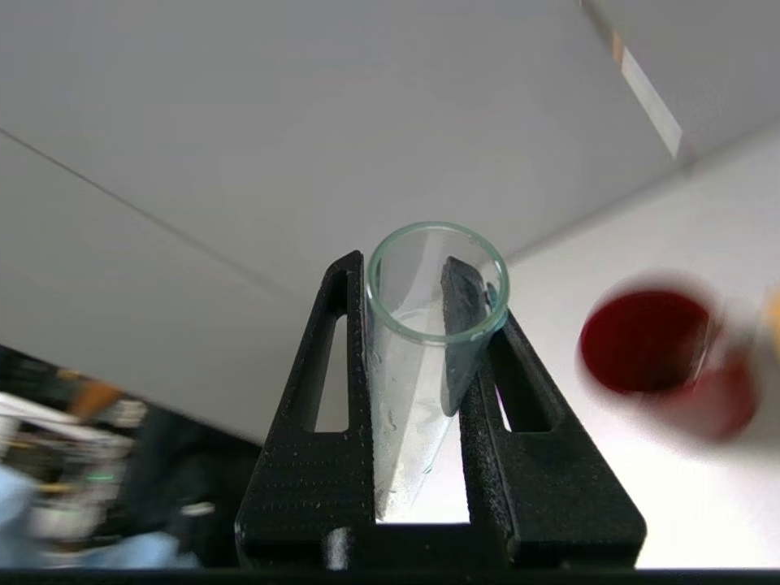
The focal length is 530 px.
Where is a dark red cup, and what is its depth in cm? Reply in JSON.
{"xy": [662, 354], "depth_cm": 36.2}
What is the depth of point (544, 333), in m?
0.47
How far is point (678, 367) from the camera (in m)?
0.36
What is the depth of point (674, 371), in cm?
36.6
